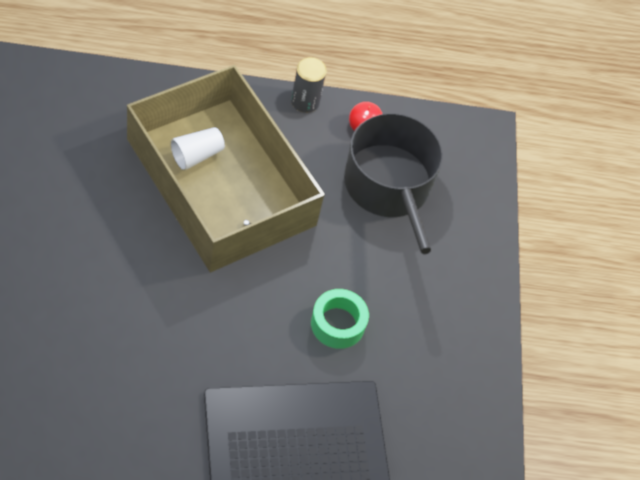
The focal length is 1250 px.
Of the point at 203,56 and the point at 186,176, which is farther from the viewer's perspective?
the point at 203,56

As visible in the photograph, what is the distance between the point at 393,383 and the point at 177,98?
2.542 ft

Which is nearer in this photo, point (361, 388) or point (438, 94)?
point (361, 388)

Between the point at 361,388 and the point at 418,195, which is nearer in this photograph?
the point at 361,388

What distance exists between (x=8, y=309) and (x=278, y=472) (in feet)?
2.06

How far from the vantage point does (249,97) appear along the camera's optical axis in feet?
8.88

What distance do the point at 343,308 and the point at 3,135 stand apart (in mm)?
826

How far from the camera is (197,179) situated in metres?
2.69

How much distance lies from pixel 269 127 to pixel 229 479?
773 millimetres

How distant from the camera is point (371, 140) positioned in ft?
9.11

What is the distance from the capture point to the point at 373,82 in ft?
12.40

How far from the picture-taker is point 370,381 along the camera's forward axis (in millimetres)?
2477

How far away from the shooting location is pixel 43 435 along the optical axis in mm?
2339

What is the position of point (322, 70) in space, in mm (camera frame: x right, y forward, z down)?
(5, 2741, -373)

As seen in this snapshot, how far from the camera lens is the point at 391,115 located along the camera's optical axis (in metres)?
2.71

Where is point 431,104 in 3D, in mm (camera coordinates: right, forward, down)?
(259, 2889, -314)

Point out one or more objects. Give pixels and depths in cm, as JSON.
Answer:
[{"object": "pot", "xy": [393, 164], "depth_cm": 277.8}, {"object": "cup", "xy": [196, 147], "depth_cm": 265.4}]

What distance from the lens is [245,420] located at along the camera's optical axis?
2.40 metres
